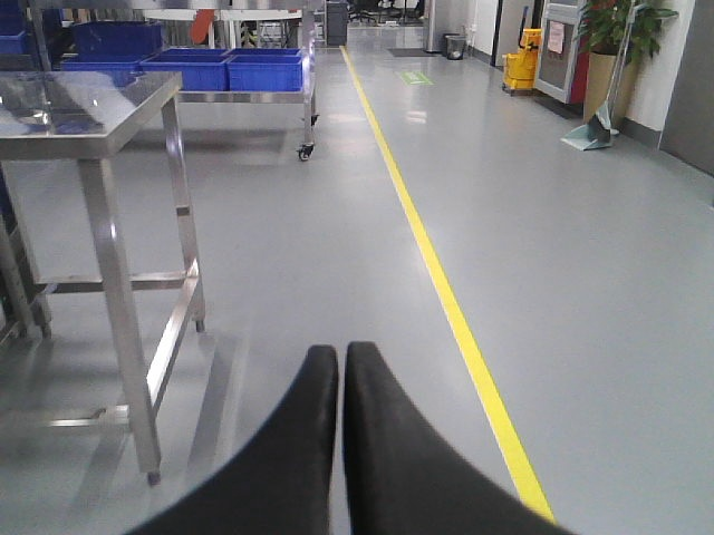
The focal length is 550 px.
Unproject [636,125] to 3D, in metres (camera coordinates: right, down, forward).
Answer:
(1.892, -0.773, 3.613)

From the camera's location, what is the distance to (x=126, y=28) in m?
3.309

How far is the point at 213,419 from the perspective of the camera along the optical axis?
4.514 feet

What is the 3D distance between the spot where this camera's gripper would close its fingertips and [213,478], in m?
0.056

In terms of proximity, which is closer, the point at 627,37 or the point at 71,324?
the point at 71,324

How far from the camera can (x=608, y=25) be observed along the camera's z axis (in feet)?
11.488

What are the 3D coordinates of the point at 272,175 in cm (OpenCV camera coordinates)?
(-39.0, -37.1, 298.0)

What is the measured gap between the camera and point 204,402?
1430mm

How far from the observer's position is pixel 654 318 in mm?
1796

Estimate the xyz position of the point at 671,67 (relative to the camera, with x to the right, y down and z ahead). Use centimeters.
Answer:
(192.0, -104.4, 327.6)

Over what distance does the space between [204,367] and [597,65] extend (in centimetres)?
326.3

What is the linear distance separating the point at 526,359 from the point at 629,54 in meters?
2.713

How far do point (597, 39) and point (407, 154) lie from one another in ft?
4.877

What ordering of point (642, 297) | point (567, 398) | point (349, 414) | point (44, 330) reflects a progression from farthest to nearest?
point (642, 297) > point (44, 330) > point (567, 398) > point (349, 414)

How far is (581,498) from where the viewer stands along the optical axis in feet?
3.878

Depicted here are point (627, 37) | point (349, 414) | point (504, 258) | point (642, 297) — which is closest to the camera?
point (349, 414)

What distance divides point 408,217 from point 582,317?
0.914 meters

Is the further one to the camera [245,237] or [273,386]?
[245,237]

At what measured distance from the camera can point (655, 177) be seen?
3.006m

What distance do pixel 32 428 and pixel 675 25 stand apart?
3673mm

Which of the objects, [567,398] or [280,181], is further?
[280,181]

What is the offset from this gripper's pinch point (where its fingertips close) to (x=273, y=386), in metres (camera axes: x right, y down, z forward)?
(-0.191, 0.353, 1.366)

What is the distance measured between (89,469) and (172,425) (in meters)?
0.198

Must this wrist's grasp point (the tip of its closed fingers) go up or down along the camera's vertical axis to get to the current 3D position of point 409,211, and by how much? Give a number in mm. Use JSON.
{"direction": "up", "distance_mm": 183}

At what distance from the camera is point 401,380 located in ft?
4.953

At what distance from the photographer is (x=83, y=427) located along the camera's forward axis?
1.209 meters

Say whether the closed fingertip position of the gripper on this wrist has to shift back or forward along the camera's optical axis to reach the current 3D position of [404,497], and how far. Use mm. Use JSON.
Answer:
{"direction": "back", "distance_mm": 55}
